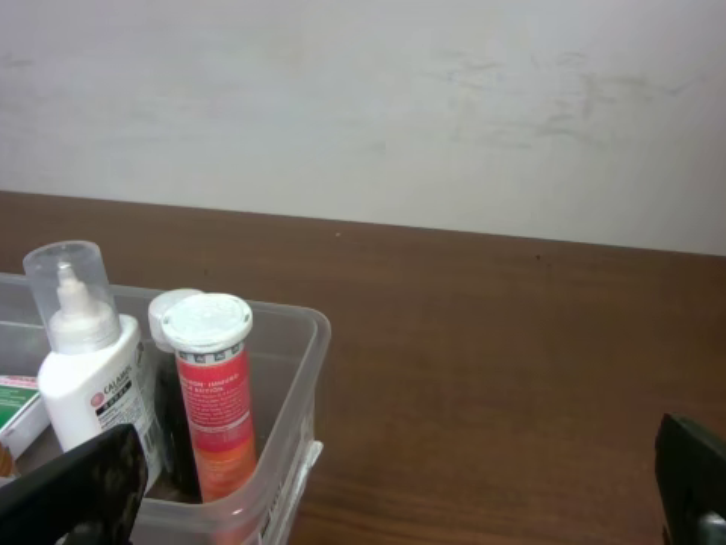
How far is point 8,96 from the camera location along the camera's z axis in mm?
649

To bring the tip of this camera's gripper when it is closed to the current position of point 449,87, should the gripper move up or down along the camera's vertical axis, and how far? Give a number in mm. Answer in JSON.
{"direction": "up", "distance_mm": 244}

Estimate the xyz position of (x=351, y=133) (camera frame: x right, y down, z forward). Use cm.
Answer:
(-1.3, -16.7, 59.3)

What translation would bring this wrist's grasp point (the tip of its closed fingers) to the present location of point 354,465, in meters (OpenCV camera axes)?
(-0.008, 0.084, 0.208)

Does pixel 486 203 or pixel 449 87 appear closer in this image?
pixel 449 87

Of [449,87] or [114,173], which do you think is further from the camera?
[114,173]

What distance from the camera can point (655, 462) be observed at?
0.274ft

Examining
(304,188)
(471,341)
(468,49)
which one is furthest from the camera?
(304,188)

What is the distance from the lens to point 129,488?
8.5 centimetres

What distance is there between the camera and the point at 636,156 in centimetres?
54.6

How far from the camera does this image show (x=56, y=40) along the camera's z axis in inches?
23.76

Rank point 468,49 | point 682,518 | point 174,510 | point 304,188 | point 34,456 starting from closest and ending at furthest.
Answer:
point 682,518, point 174,510, point 34,456, point 468,49, point 304,188

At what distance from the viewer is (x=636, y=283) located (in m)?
0.51

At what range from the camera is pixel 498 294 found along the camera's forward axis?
487 millimetres

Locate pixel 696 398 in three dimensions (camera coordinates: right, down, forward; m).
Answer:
(0.251, 0.095, 0.357)

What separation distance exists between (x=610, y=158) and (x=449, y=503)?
1.465 feet

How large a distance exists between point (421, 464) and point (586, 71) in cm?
44.4

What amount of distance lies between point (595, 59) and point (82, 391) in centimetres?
54.5

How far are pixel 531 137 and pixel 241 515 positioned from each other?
1.683 ft

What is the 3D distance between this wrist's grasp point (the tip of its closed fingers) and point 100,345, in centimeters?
19.2

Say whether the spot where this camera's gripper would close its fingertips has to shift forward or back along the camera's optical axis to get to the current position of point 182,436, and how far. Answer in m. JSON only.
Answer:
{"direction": "forward", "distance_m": 0.165}

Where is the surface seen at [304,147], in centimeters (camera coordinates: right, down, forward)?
(-7.2, -15.5, 61.2)

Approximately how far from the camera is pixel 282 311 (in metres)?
0.27

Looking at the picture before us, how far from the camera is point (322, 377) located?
1.220 feet

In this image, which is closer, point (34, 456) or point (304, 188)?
point (34, 456)

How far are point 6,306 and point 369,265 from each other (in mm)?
324

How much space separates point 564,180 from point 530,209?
0.05m
